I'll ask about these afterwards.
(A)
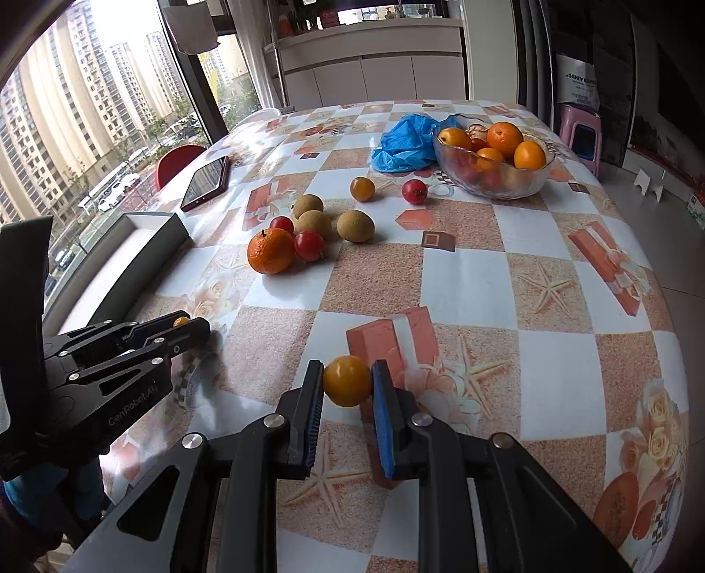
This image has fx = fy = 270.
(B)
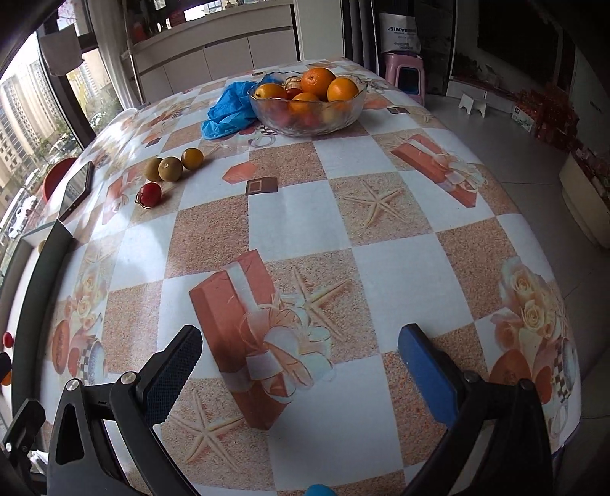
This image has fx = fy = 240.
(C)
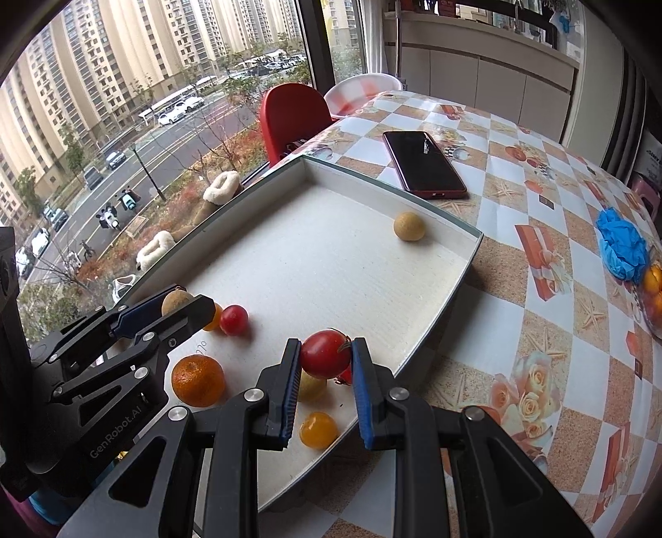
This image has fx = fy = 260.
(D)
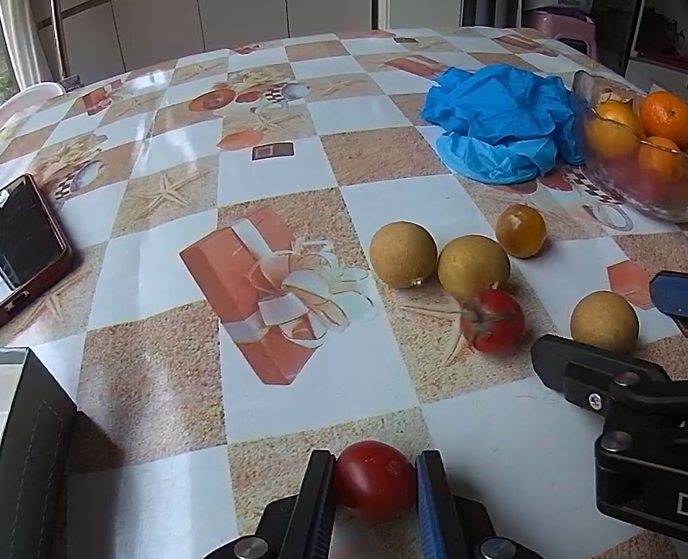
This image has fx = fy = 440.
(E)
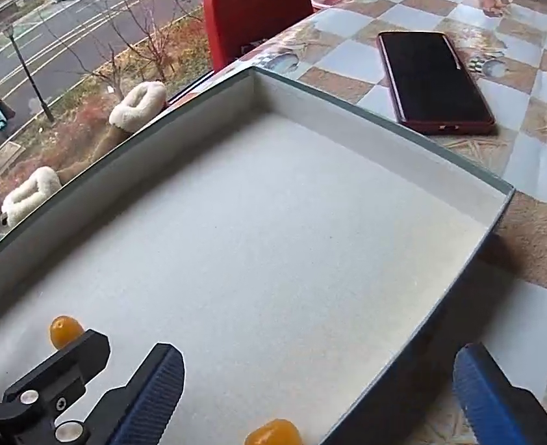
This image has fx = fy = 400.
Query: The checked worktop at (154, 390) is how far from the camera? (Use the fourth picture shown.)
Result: 14.8 centimeters
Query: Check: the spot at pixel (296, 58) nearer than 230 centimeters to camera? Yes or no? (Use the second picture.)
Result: yes
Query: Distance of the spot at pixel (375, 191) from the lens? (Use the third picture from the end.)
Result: 22.7 centimeters
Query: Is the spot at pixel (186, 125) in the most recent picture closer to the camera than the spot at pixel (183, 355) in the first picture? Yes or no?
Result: no
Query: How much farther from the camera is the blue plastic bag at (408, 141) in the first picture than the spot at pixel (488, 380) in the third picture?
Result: 11.1 centimeters
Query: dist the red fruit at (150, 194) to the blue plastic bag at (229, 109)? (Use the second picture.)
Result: 14.0 centimeters
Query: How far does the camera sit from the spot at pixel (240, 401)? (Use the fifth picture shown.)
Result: 16.7 centimeters
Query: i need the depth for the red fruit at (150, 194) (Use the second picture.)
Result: 17.7 centimeters
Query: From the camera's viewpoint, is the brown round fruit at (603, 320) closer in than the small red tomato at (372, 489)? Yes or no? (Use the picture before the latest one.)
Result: no
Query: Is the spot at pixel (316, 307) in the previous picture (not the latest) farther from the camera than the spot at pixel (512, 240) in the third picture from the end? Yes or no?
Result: no
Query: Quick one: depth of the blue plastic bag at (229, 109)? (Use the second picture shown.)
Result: 22.7 centimeters
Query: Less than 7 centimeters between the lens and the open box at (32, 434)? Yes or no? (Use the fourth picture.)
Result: no
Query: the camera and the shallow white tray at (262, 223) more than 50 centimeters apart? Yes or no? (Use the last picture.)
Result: no
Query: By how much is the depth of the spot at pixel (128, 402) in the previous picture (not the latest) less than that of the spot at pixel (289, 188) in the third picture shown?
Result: 12.7 centimeters
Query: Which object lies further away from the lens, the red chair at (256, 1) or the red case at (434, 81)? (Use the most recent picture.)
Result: the red chair
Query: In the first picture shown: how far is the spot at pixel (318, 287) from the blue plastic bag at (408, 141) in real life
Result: 19.7 centimeters
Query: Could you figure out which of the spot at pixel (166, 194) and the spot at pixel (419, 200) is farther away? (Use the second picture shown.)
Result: the spot at pixel (166, 194)
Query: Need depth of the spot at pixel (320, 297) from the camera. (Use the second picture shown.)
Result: 12.9 centimeters
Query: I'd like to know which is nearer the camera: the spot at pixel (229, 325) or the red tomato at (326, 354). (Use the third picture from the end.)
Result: the red tomato at (326, 354)
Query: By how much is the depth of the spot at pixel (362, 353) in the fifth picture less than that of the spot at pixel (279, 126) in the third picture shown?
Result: 59.1 centimeters
